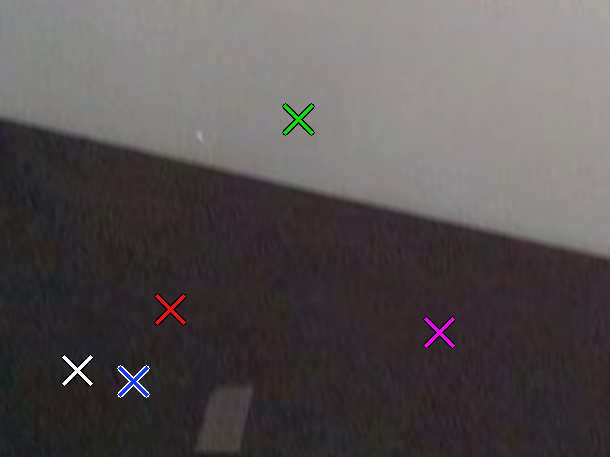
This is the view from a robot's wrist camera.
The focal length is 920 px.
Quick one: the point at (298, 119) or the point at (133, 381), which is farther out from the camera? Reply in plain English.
The point at (298, 119) is further away.
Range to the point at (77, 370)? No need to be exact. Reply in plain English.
33 centimeters, roughly.
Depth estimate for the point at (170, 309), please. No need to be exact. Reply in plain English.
Maybe 36 centimeters.
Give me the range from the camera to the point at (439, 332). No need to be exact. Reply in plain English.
35 centimeters or so.
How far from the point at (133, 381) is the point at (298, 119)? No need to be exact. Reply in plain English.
About 15 centimeters.
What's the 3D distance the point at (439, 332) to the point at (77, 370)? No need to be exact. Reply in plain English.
Around 13 centimeters.
